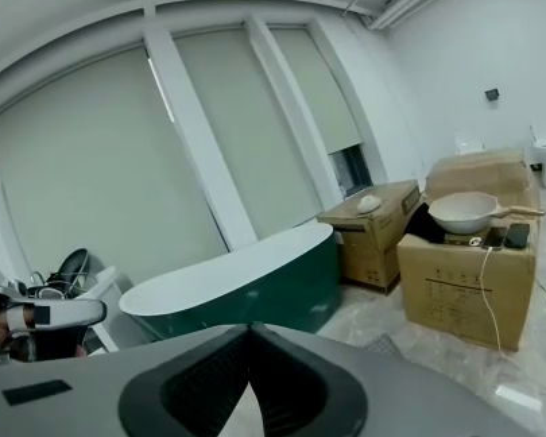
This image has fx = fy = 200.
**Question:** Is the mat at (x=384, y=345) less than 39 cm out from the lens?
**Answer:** no

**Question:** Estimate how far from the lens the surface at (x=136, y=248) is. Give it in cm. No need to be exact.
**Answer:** 129 cm

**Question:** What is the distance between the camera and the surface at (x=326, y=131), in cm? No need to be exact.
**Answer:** 198 cm

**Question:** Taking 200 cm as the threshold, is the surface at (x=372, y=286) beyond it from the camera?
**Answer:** no

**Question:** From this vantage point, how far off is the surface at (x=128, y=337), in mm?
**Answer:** 884 mm

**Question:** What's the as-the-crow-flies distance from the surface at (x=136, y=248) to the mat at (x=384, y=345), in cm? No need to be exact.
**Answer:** 165 cm

